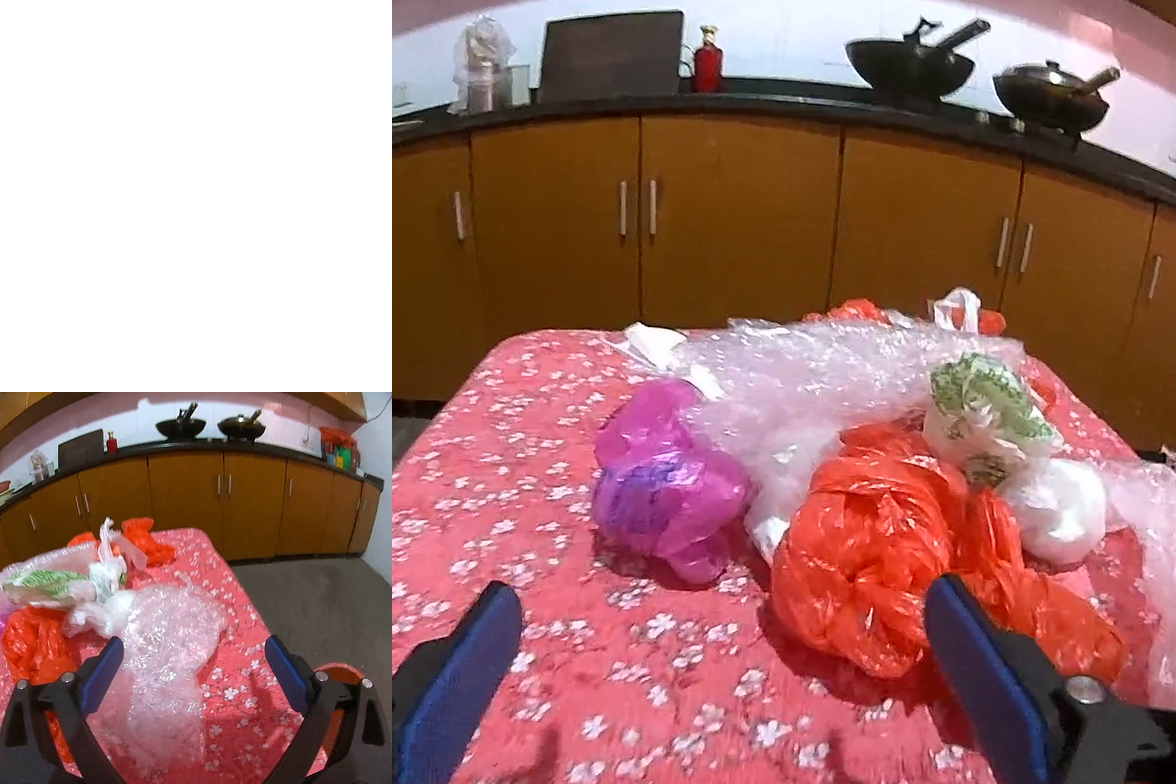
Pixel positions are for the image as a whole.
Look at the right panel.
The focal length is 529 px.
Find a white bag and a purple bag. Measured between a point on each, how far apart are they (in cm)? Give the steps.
White bag: at (1065, 510), depth: about 21.8 cm
Purple bag: at (668, 480), depth: about 20.8 cm
Gap across the image: about 19.0 cm
Depth gap = 21.8 - 20.8 = 1.0 cm
Total distance = sqrt(gap across the image^2 + depth gap^2) = sqrt(19.0^2 + 1.0^2) = 19.0 cm
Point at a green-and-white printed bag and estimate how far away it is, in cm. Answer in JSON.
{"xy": [985, 403], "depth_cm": 18.1}
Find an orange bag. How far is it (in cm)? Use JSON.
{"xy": [890, 557], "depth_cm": 17.5}
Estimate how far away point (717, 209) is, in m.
0.943
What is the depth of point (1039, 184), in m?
0.844
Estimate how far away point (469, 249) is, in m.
1.008
